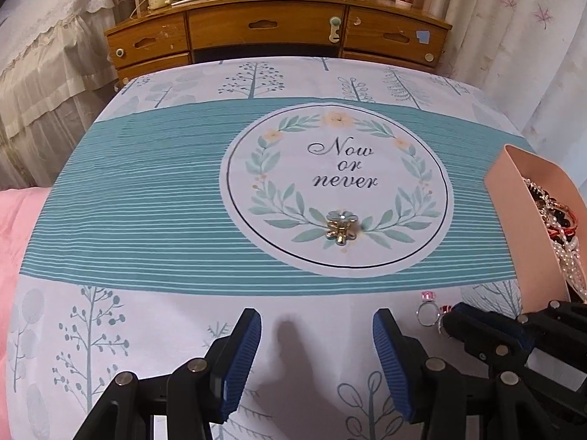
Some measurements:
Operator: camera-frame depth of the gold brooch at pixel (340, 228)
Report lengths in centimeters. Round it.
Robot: It's 18 cm away.
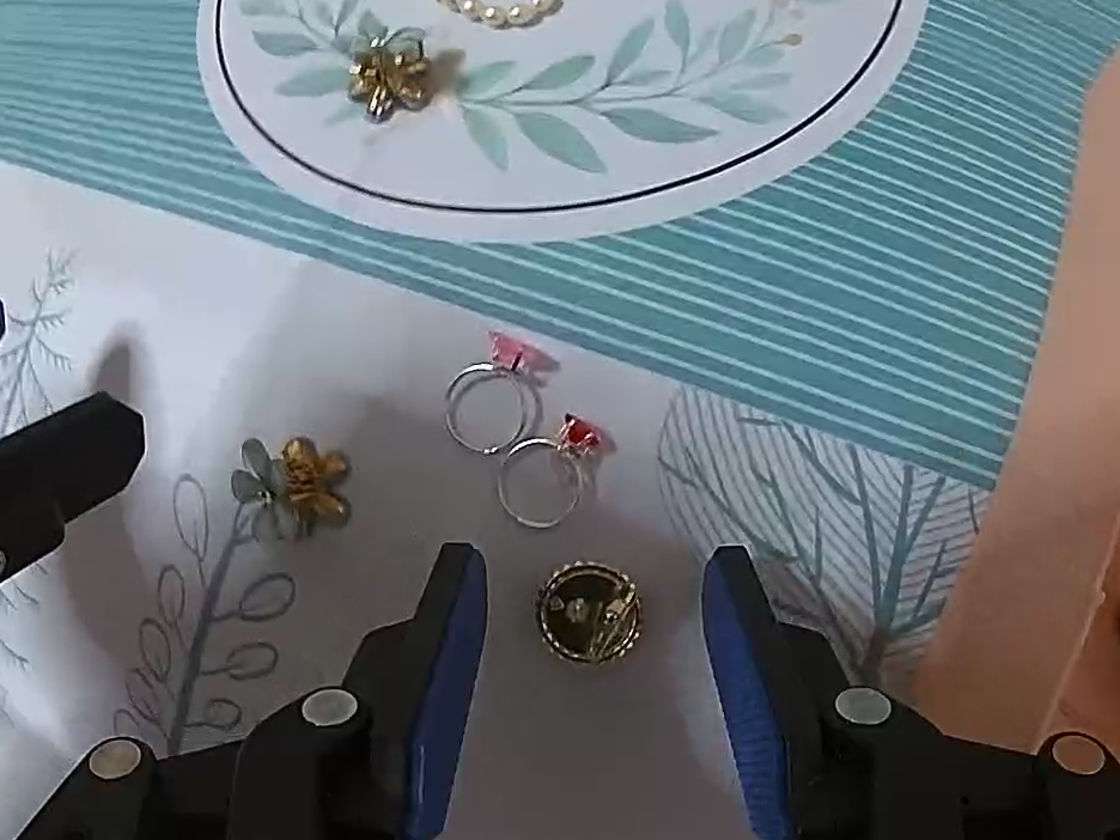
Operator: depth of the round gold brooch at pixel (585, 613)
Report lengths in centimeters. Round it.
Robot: It's 13 cm away.
